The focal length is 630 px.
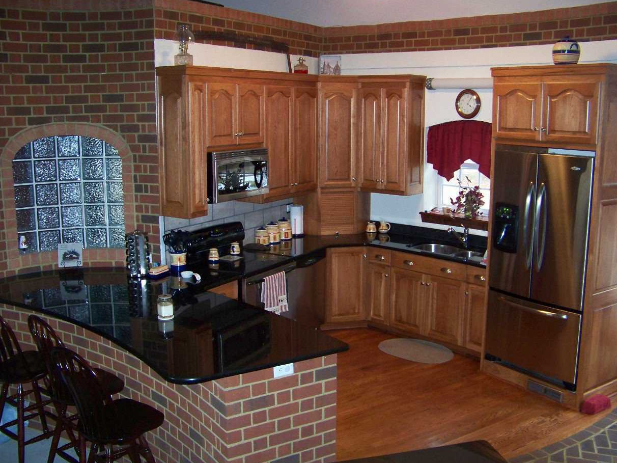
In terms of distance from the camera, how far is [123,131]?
5027mm

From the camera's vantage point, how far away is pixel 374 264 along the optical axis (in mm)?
6147

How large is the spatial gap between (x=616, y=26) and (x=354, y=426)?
11.8 feet

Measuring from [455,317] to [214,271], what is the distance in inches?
85.1

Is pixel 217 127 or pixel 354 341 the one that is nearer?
pixel 217 127

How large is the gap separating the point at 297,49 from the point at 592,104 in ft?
9.91

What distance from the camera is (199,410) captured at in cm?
337

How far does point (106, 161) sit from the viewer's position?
17.1 feet

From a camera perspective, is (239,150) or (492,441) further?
(239,150)

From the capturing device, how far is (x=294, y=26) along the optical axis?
244 inches

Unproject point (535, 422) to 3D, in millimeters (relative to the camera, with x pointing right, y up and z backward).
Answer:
(1626, -1365, -4527)

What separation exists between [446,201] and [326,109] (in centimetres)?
150

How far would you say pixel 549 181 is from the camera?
4.57m

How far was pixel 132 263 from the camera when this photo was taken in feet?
16.1

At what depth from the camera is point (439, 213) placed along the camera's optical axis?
6166mm

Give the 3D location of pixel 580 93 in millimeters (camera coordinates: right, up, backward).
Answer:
(1886, 952, -4389)

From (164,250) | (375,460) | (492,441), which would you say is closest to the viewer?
(375,460)

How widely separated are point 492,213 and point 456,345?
4.35 ft

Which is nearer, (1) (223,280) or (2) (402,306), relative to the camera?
(1) (223,280)

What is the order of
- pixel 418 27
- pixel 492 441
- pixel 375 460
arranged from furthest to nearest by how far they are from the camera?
pixel 418 27 → pixel 492 441 → pixel 375 460

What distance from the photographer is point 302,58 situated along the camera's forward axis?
6143mm

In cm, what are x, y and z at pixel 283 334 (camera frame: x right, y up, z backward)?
(-14, -59, -361)

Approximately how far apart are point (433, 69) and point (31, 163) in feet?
12.1
